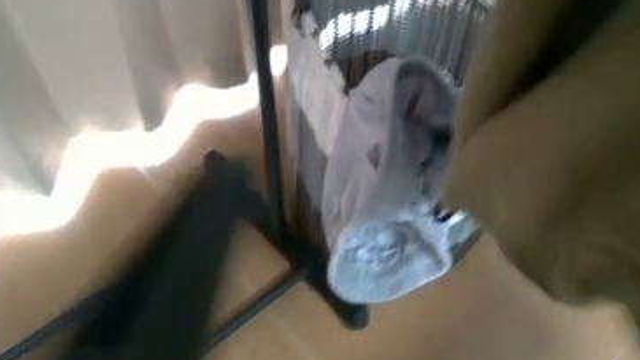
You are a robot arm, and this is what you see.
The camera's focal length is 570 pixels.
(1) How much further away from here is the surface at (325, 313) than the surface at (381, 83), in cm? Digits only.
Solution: 41.7
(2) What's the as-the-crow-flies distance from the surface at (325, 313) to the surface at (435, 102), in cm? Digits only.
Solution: 48.8
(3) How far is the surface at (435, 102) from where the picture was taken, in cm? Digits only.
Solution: 41.5
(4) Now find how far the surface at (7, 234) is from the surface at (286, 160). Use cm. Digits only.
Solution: 45.6
